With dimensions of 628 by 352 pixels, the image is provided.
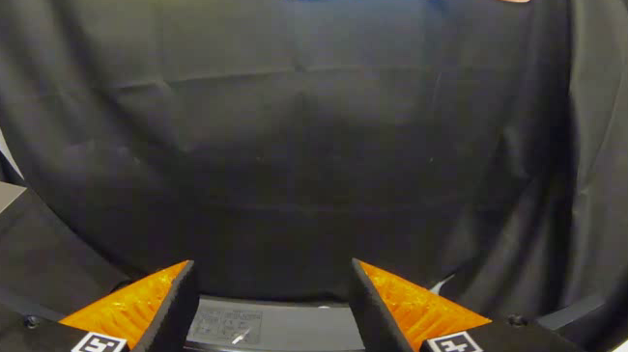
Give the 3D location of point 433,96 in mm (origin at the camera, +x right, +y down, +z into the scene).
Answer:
(281, -203, 676)

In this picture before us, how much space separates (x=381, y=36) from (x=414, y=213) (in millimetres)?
547

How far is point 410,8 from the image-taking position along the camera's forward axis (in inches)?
22.08

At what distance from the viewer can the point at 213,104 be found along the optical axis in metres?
0.671

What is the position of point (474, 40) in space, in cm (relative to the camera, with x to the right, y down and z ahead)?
(38.7, -34.6, 60.6)

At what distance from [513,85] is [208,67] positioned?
767mm

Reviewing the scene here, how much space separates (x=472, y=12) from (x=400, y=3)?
18.5cm

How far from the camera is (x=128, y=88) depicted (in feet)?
2.079

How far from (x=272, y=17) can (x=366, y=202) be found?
0.561 m

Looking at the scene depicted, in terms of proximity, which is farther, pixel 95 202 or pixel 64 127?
pixel 95 202

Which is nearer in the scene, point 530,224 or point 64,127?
point 64,127

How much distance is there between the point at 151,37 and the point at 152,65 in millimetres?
77

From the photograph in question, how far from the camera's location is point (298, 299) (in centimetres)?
103.5

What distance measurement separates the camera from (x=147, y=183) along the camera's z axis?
30.39 inches

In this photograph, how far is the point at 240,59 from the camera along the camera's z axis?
62.3 cm

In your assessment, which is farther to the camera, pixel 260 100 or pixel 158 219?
pixel 158 219

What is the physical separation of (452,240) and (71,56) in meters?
1.271

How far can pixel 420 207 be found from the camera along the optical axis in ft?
2.798

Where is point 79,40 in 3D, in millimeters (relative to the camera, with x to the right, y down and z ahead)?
(-568, -372, 544)

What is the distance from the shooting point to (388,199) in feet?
2.693

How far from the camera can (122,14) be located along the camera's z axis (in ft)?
1.765
